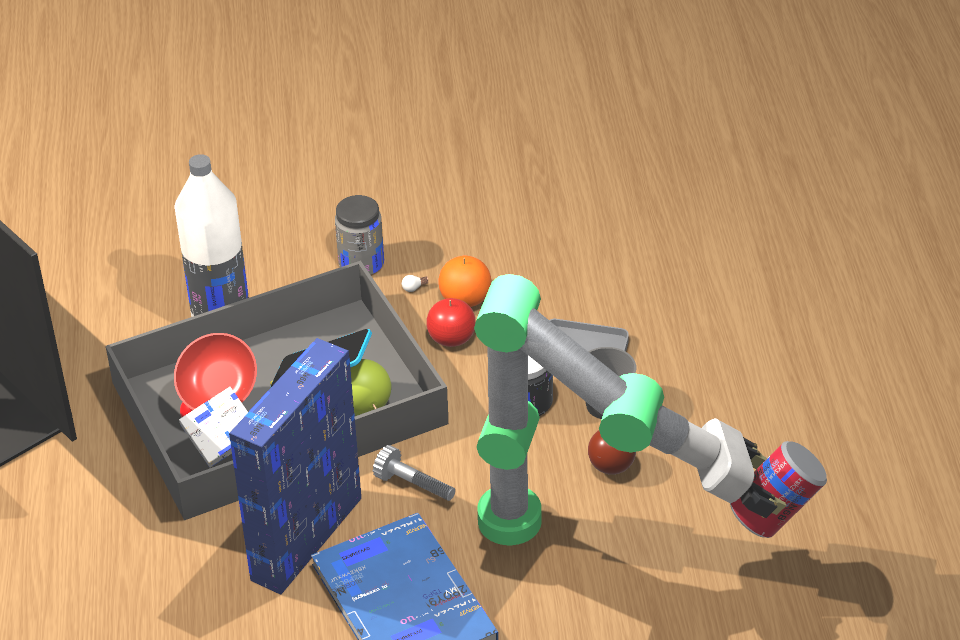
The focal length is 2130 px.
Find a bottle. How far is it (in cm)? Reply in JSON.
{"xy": [210, 240], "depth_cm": 302.6}
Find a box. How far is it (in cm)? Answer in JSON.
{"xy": [214, 425], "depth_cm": 294.0}
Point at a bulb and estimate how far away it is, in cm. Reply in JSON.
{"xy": [413, 282], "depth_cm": 322.0}
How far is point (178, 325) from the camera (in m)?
3.09
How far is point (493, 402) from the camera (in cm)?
271.1
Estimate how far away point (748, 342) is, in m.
3.14
